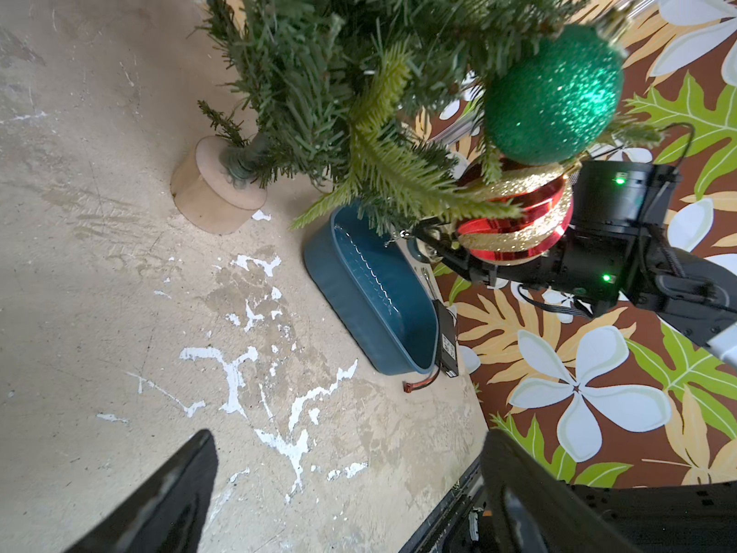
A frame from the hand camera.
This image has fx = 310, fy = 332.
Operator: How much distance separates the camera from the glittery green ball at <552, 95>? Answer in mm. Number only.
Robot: 142
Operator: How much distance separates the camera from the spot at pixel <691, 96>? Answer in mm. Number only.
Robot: 633
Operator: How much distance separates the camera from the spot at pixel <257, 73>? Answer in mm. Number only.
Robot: 149
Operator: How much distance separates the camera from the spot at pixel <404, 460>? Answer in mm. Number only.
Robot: 418
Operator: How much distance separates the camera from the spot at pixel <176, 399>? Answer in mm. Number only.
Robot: 222
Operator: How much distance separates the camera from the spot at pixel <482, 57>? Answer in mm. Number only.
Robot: 151
